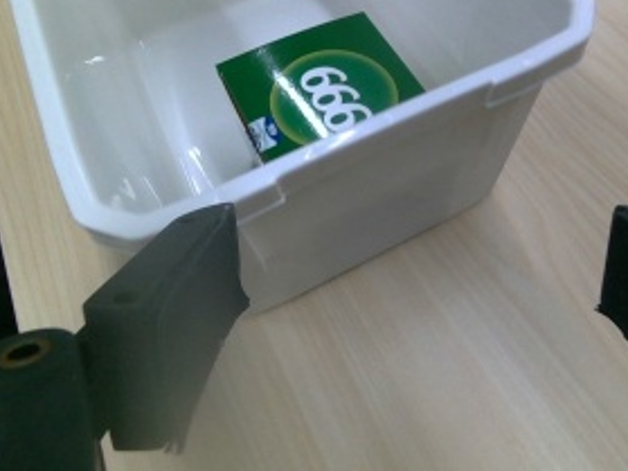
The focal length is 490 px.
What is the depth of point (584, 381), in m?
0.227
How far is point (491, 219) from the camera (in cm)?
26.6
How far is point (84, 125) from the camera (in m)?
0.158
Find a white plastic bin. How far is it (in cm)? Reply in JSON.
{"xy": [140, 3], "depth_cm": 30.7}
